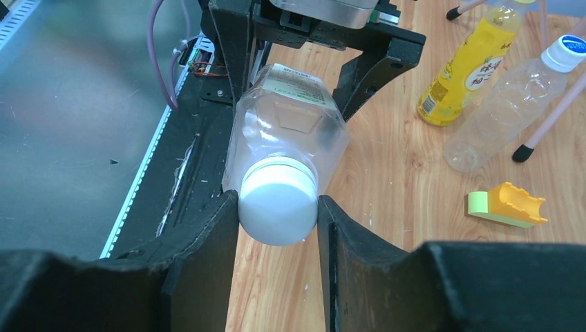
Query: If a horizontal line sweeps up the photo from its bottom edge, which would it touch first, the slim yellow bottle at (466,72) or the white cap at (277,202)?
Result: the white cap
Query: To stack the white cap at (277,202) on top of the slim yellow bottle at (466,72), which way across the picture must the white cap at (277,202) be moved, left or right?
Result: right
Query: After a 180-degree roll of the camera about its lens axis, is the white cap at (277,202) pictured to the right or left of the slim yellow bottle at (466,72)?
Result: right
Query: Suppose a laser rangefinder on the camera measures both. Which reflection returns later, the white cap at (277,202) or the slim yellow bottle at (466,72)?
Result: the slim yellow bottle
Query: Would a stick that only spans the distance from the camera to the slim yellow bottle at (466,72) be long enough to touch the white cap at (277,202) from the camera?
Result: yes
